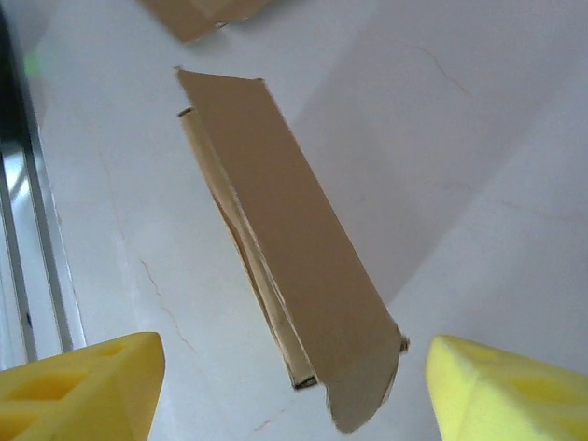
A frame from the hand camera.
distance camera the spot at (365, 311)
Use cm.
about 15.0 centimeters
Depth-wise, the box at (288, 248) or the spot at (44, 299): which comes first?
the box at (288, 248)
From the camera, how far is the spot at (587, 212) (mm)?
about 330 millimeters
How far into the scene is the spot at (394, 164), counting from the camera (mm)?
about 348 millimeters
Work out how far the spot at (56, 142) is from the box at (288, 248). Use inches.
about 13.2 inches
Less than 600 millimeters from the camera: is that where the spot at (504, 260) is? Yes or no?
yes
